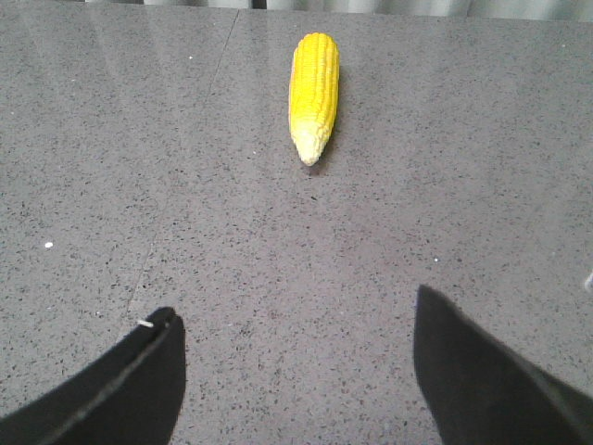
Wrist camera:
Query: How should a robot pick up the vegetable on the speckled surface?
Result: Close the fingers gently across its narrow sides near the middle, so that it doesn't roll or slip.
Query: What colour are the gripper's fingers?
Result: The gripper's fingers are black.
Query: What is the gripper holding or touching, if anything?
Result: nothing
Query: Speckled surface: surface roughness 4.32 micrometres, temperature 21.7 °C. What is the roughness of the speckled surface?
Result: The speckled surface has a roughness of 4.32 micrometres.
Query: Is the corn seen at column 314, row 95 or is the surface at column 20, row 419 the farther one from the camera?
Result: the corn seen at column 314, row 95
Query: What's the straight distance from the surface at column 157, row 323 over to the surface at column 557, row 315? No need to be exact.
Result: 30 centimetres
